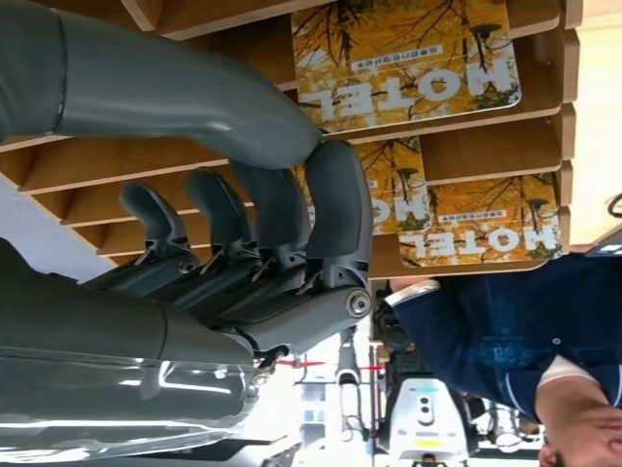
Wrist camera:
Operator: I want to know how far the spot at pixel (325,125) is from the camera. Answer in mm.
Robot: Roughly 126 mm from the viewpoint.
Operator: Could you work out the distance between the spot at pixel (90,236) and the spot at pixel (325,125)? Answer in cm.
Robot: roughly 15.4 cm
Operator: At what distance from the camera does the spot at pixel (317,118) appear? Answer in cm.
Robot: It's roughly 12.7 cm from the lens.
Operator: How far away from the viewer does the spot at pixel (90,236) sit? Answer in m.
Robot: Close to 0.218 m.
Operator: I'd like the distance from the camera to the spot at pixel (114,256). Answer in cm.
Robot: Maybe 21.7 cm.
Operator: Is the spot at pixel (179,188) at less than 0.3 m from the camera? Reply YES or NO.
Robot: YES
